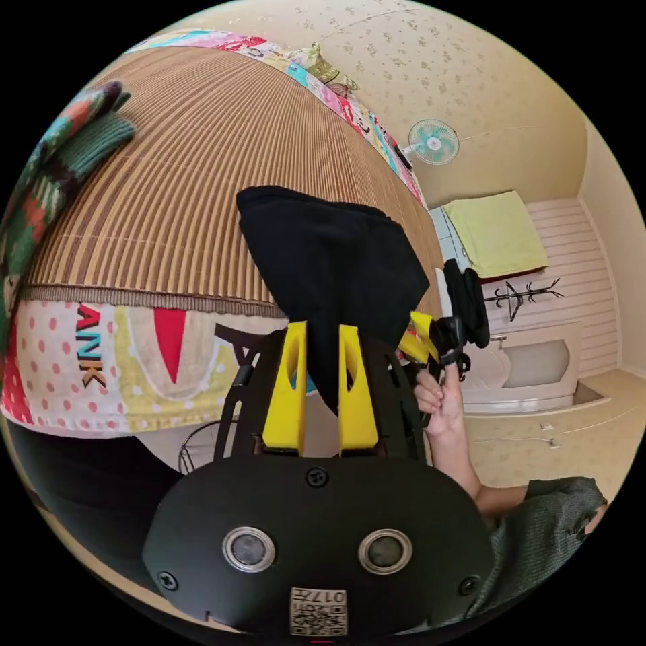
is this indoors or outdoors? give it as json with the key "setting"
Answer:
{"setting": "indoors"}
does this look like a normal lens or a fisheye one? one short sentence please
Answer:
it looks like a fisheye lens, since the view is a curved circle with black corners.
Tell me the distance between the camera and the woven bamboo mat at (182, 195). Round it. Tell me briefly.
Answer:
Close to 12 centimeters.
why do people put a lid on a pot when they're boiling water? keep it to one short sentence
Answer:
a lid traps the heat so the water boils faster.
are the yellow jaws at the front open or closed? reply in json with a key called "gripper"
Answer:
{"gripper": "open"}
